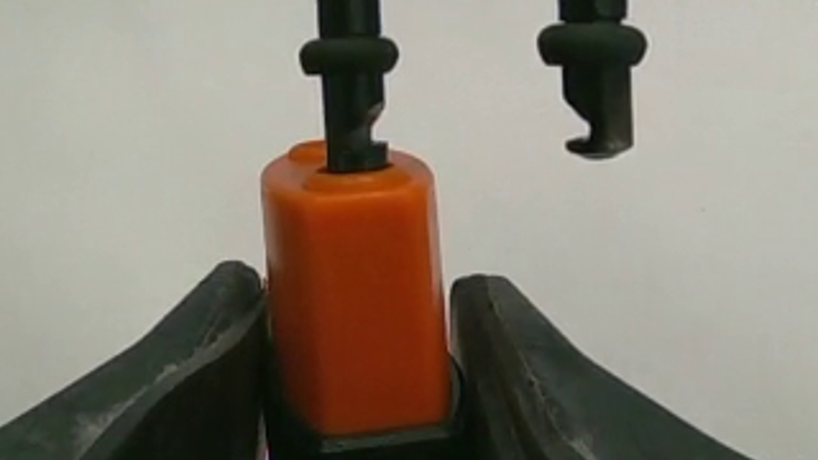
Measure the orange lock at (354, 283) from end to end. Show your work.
Real size ≈ 2.8 cm
Edge pixels: (347, 175), (366, 432)
Size in the image = sqrt((366 - 347)^2 + (432 - 175)^2) = 258 px
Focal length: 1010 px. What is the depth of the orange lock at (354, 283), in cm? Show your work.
Distance from the camera = focal length * real size / size in the image = 1010 * 2.8 / 258 = 11.0 cm
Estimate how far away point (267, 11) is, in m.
0.720
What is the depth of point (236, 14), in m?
0.715
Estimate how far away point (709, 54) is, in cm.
71.5
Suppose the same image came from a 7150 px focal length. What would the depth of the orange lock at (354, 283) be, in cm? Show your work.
Distance from the camera = focal length * real size / size in the image = 7150 * 2.8 / 258 = 77.6 cm
